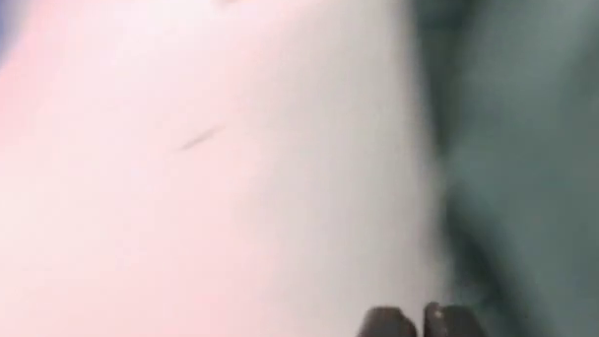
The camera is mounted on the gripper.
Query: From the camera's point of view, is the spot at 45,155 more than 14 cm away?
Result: yes
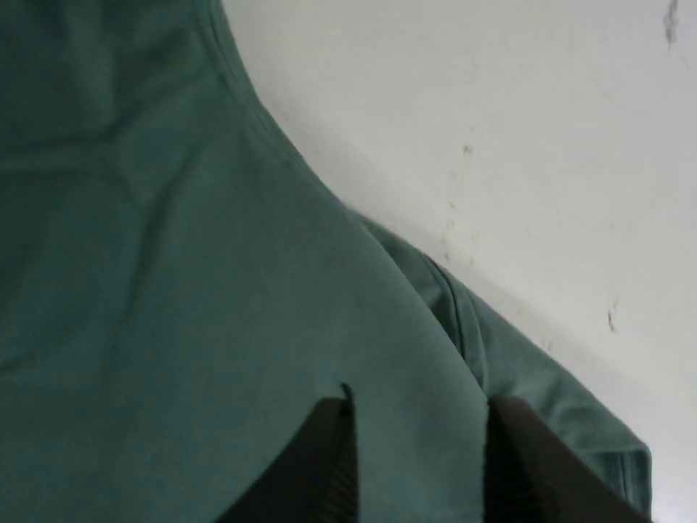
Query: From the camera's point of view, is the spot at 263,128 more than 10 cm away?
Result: yes
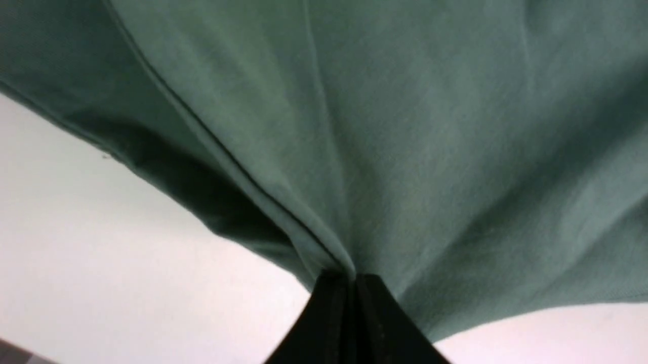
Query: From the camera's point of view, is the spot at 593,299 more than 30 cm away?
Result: no
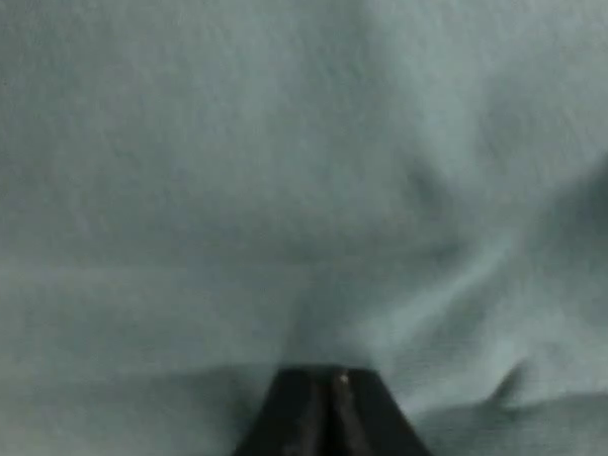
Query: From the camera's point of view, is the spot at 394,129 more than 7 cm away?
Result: yes
